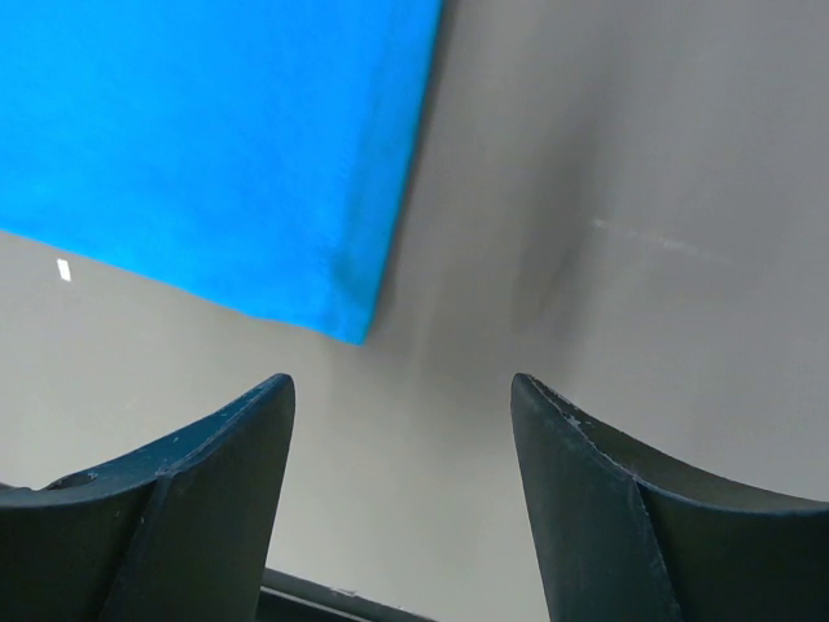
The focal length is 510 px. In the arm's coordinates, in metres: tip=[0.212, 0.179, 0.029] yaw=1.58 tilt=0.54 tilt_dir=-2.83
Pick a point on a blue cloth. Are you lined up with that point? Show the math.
Blue cloth: at (214, 148)
Where the gripper would land: (414, 353)
Gap right in the image ≈ -0.059 m
Gap up in the image ≈ 0.065 m
Image right, in the arm's axes = (cos(yaw), sin(yaw)) = (cos(1.58), sin(1.58)) = (-0.009, 1.000)
Image up, in the arm's axes = (-sin(yaw), cos(yaw)) = (-1.000, -0.009)
Move = gap right × image right + gap up × image up = -0.059 × (-0.009, 1.000) + 0.065 × (-1.000, -0.009) = (-0.064, -0.060) m
Target = tip + move = (0.212, 0.179) + (-0.064, -0.060) = (0.148, 0.119) m
Distance to move = √((-0.064)² + (-0.060)²) = 0.088 m
Lined up (within 0.02 m)? 0.088 ≥ 0.02, so no
